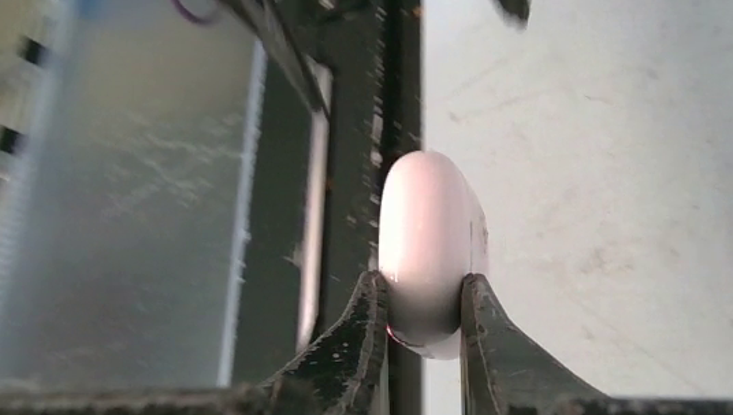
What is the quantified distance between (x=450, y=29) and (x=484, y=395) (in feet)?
1.223

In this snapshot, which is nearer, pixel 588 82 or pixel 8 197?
pixel 588 82

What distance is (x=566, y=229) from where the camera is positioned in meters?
0.317

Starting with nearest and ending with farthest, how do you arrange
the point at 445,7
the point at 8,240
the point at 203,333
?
1. the point at 445,7
2. the point at 203,333
3. the point at 8,240

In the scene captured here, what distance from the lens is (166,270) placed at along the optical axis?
0.502 meters

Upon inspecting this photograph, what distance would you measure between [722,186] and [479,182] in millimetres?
137

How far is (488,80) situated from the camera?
380 millimetres

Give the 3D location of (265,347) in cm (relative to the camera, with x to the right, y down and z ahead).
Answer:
(-6.7, 9.5, 41.1)

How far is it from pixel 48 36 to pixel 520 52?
66.4 cm

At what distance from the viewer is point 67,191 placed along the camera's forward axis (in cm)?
63.8

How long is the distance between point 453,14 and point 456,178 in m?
0.297

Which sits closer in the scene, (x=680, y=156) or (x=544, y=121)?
(x=680, y=156)

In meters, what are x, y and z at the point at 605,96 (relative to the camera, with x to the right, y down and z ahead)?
(0.138, -0.064, 0.328)

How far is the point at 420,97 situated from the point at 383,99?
3.0cm

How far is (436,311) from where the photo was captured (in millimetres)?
137

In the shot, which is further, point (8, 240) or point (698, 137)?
point (8, 240)

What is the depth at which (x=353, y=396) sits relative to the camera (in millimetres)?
76

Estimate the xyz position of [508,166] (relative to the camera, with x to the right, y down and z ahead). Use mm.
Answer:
(86, -25, 351)

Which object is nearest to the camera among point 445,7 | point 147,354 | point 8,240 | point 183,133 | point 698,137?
point 698,137

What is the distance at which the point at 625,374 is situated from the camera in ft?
0.903

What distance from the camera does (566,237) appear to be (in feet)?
1.035

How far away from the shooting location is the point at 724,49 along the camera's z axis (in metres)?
0.296

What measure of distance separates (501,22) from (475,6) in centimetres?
2.8
